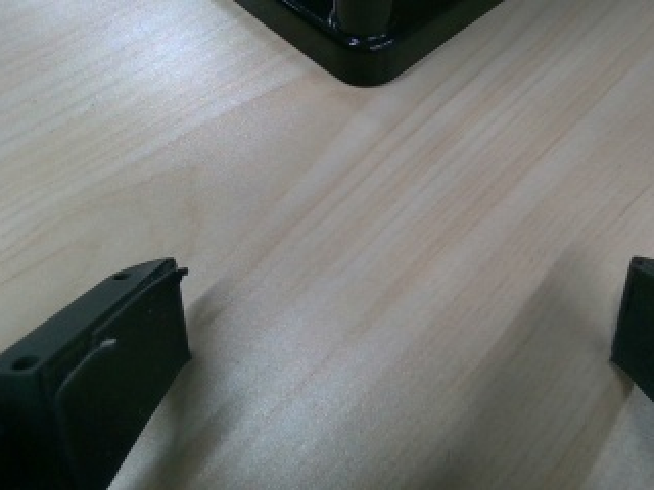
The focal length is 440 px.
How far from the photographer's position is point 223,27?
5.73 inches

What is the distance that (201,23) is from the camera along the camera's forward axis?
0.147m

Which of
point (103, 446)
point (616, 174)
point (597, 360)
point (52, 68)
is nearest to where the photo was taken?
point (103, 446)

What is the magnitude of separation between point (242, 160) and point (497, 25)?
0.095 metres

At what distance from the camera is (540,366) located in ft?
0.304

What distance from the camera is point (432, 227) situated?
0.357 ft

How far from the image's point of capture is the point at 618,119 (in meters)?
0.121

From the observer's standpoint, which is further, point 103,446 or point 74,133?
point 74,133

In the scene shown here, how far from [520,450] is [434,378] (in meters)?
0.021

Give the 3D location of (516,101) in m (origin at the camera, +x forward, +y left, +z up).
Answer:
(0.126, -0.056, 0.042)

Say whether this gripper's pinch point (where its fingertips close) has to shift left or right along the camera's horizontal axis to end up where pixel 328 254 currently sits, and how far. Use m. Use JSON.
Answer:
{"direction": "left", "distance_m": 0.017}

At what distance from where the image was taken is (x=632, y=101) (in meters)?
0.124

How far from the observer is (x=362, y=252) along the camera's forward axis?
4.21 inches

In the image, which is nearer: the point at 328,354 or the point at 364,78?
the point at 328,354

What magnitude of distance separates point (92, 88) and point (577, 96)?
14.4 cm

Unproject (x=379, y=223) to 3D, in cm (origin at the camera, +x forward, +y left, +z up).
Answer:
(11.0, -1.3, 0.5)

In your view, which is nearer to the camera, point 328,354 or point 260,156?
point 328,354

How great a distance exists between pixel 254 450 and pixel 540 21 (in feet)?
0.497

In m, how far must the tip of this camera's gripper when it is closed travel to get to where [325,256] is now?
0.019

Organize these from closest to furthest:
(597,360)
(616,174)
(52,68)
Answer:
(597,360), (616,174), (52,68)

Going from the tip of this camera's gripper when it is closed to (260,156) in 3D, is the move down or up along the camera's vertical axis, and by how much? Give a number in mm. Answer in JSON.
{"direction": "up", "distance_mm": 31}

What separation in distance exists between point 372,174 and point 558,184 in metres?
0.049

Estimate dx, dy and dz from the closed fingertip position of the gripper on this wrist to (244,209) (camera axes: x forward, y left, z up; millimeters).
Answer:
(3, 39, 16)

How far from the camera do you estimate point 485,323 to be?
0.097 metres

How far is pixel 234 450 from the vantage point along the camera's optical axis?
0.295 feet

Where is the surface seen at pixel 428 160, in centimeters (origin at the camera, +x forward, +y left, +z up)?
(11.8, -2.7, 2.3)

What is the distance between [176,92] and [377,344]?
0.094 metres
